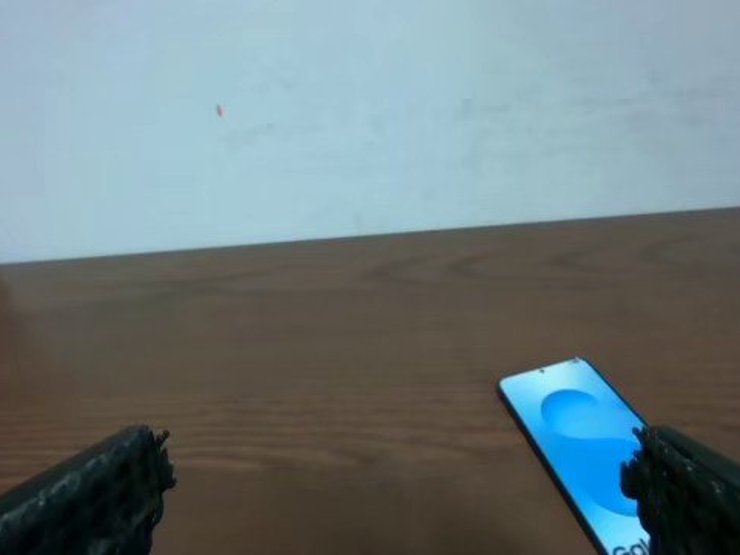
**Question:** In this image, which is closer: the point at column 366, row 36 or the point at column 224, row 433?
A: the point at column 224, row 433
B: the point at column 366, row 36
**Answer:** A

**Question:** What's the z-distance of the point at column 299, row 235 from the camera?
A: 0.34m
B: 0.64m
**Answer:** B

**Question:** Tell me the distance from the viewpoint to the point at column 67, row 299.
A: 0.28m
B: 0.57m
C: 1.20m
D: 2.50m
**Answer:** B

